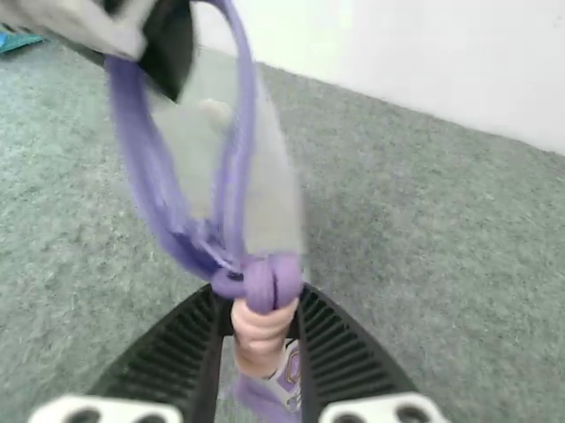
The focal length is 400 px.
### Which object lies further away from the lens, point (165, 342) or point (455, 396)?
Point (455, 396).

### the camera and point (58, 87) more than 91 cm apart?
No.

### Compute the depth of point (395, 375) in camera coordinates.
Approximately 8.6 cm.

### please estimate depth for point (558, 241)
Approximately 34.5 cm.

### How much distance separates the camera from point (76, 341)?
Approximately 27.7 cm.

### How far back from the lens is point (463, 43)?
Approximately 39.2 cm.

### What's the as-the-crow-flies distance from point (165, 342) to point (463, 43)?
Approximately 41.0 cm.

